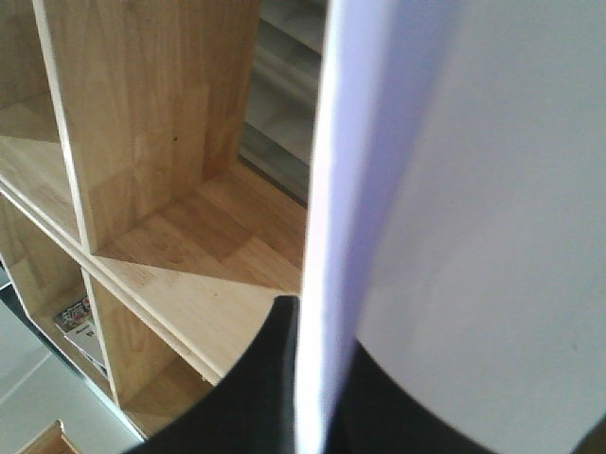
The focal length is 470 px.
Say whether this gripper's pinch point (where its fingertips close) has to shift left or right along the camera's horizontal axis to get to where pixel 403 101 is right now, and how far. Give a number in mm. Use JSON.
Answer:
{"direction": "right", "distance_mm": 52}

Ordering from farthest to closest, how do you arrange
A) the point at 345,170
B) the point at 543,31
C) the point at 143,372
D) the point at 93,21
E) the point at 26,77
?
the point at 143,372 > the point at 26,77 > the point at 93,21 > the point at 543,31 > the point at 345,170

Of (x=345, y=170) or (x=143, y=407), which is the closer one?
(x=345, y=170)

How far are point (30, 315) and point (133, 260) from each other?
68.8 cm

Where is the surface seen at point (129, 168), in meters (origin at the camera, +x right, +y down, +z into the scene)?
(-0.218, -0.054, 0.593)

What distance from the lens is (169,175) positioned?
67.3 centimetres

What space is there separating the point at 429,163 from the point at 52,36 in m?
0.34

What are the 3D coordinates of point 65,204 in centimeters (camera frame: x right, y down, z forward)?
(-34.4, -1.0, 68.6)

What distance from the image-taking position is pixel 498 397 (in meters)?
0.33

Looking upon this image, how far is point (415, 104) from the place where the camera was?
10.41 inches

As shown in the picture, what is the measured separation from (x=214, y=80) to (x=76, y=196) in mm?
227

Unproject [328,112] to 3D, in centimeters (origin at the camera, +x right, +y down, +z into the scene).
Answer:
(0.9, -3.3, 15.6)

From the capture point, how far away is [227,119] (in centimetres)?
70.4

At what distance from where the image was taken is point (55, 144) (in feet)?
2.50

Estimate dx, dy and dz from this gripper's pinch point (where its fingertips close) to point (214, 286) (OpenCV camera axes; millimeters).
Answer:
(-120, 73, 522)

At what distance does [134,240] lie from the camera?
66.3 cm

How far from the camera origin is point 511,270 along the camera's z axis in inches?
11.47

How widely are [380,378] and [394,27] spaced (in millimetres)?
158

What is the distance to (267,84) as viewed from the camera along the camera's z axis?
0.81 m

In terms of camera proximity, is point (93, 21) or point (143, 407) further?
point (143, 407)

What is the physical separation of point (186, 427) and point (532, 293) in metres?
0.28

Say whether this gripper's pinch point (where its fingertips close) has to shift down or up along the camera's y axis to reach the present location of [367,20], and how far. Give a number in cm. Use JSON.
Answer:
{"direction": "up", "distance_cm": 9.5}

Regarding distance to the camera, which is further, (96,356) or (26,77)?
(96,356)

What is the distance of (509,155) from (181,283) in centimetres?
48.3

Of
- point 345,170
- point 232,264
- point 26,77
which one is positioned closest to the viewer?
point 345,170

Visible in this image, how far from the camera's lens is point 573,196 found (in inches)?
10.04

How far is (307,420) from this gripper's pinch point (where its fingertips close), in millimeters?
23
